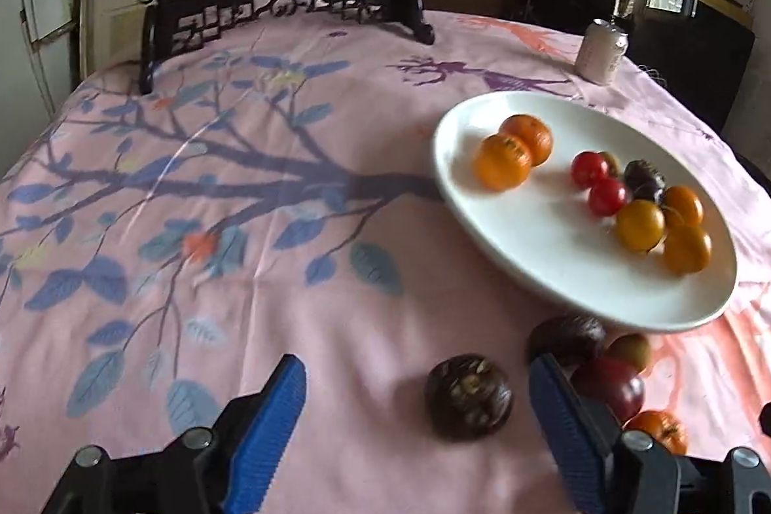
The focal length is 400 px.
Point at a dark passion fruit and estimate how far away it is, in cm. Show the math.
Location: (468, 397)
Edge pixels: (428, 412), (508, 382)
Span in the image = sqrt((508 - 428)^2 + (412 - 382)^2) = 85 px
True span ≈ 3.8 cm
Depth = focal length * true span / span in the image = 400 * 3.8 / 85 = 17.9 cm
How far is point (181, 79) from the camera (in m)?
0.369
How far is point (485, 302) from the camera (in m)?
0.223
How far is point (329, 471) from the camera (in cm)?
15.2
